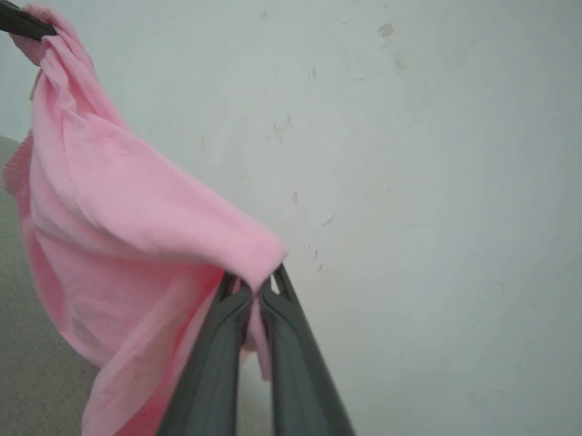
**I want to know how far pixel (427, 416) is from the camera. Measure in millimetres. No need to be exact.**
429 millimeters.

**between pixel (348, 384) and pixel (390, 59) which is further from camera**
Pixel (348, 384).

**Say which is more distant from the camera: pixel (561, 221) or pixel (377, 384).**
Pixel (377, 384).

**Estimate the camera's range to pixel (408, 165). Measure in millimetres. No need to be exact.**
386 millimeters.

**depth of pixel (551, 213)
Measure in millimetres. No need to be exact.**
344 millimeters.

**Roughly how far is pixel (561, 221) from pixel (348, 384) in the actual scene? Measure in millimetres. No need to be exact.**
348 millimeters.

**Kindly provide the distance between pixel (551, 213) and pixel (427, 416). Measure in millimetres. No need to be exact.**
306 millimeters.

